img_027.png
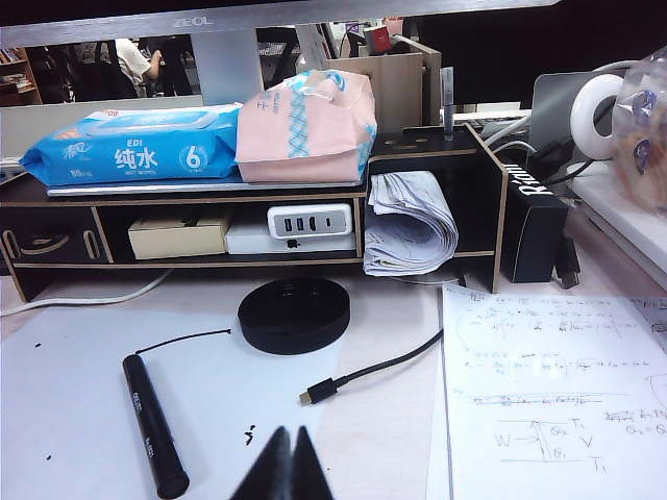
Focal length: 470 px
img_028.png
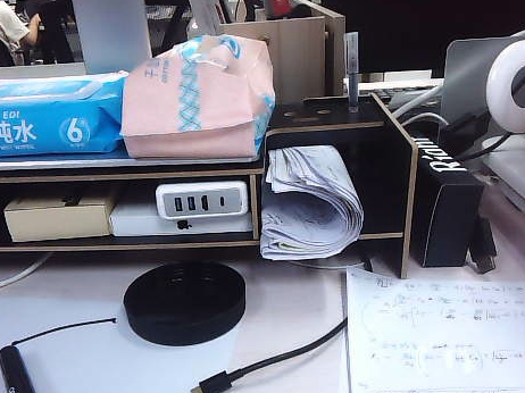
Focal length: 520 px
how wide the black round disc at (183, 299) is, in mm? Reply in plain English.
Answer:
About 97 millimetres.
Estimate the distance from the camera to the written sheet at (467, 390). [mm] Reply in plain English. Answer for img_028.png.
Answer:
Somewhere near 327 millimetres.
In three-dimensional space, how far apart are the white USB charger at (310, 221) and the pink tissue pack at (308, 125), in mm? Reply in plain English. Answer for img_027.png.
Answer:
Roughly 85 millimetres.
